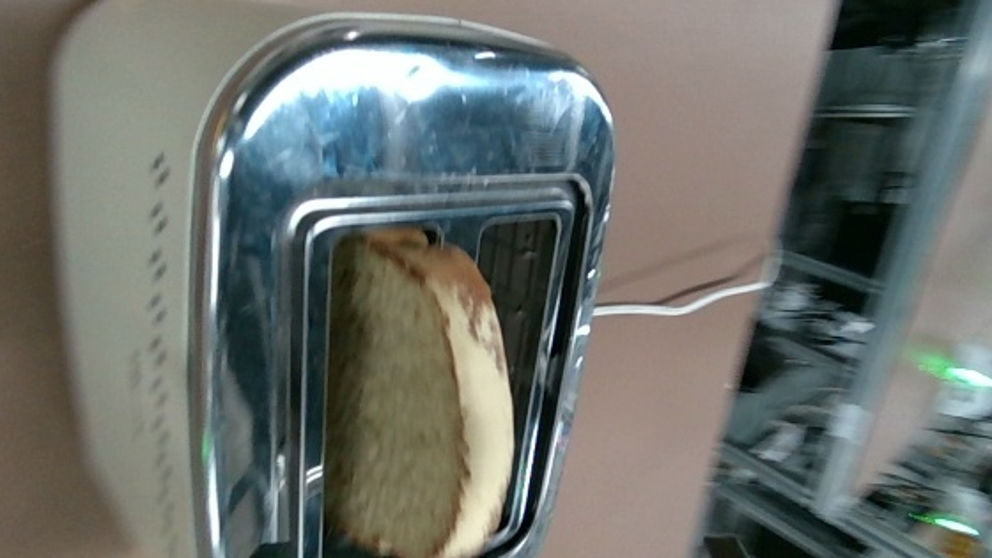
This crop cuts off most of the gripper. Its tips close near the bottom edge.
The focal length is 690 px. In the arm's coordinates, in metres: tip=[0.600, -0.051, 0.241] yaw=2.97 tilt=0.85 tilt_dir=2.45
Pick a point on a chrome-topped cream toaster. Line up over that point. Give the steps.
Chrome-topped cream toaster: pixel (241, 300)
Spot straight below the gripper: (324, 406)
Gap right in the image ≈ -0.021 m
Gap up in the image ≈ 0.049 m
Image right, in the arm's axes = (cos(yaw), sin(yaw)) = (cos(2.97), sin(2.97)) = (-0.985, 0.171)
Image up, in the arm's axes = (-sin(yaw), cos(yaw)) = (-0.171, -0.985)
Move = gap right · image right + gap up · image up = -0.021 · (-0.985, 0.171) + 0.049 · (-0.171, -0.985) = (0.012, -0.052) m
Target = tip + move = (0.600, -0.051) + (0.012, -0.052) = (0.612, -0.103) m
Length of the move = √(0.012² + (-0.052)²) = 0.053 m
Lined up already (within 0.02 m)? 0.053 ≥ 0.02, so no
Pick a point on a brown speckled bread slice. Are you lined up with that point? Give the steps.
Brown speckled bread slice: pixel (415, 399)
Spot straight below the gripper: (324, 406)
Gap right in the image ≈ 0.017 m
Gap up in the image ≈ 0.006 m
Image right, in the arm's axes = (cos(yaw), sin(yaw)) = (cos(2.97), sin(2.97)) = (-0.985, 0.171)
Image up, in the arm's axes = (-sin(yaw), cos(yaw)) = (-0.171, -0.985)
Move = gap right · image right + gap up · image up = 0.017 · (-0.985, 0.171) + 0.006 · (-0.171, -0.985) = (-0.018, -0.003) m
Target = tip + move = (0.600, -0.051) + (-0.018, -0.003) = (0.582, -0.054) m
Length of the move = √((-0.018)² + (-0.003)²) = 0.018 m
Lined up (within 0.02 m)? 0.018 < 0.02, so yes
